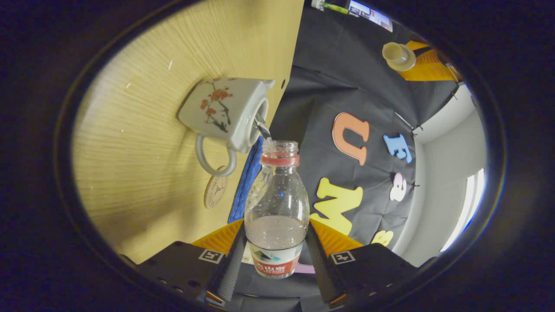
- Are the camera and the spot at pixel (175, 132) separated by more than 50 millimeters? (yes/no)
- Yes
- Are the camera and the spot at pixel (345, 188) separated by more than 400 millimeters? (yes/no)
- Yes
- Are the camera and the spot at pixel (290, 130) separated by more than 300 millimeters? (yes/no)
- Yes
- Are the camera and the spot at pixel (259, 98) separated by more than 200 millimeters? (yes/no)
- No
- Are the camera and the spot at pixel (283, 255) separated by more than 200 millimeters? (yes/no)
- No
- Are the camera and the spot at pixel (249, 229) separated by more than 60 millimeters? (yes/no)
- Yes
